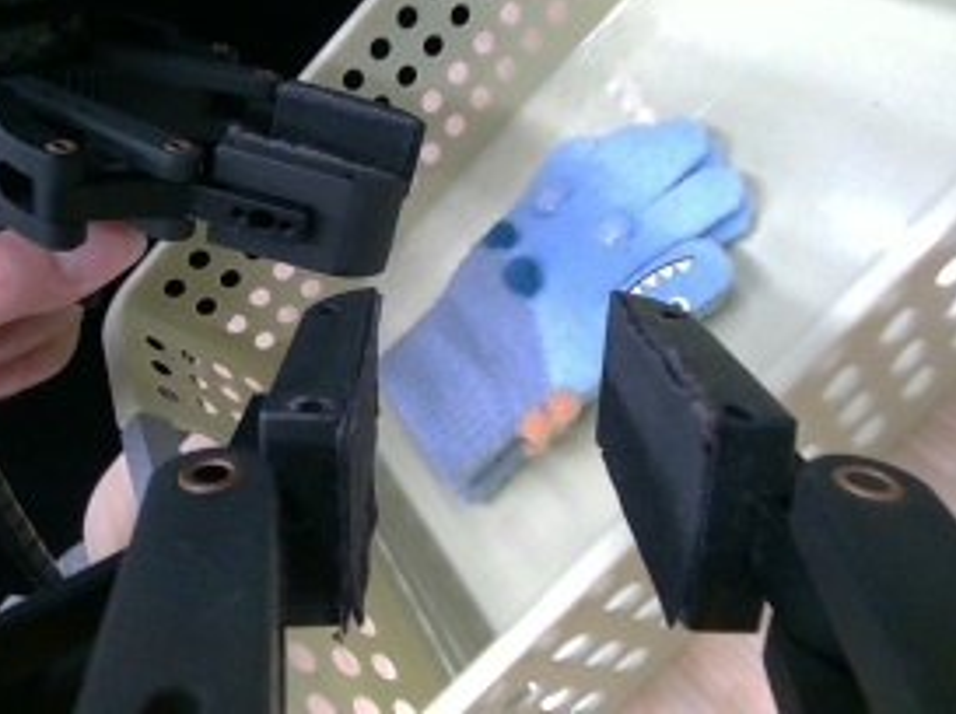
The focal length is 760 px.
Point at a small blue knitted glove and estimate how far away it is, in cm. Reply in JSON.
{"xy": [632, 211], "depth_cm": 23.9}
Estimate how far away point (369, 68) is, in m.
0.281
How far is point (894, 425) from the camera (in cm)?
17.3
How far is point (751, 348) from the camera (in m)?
0.215
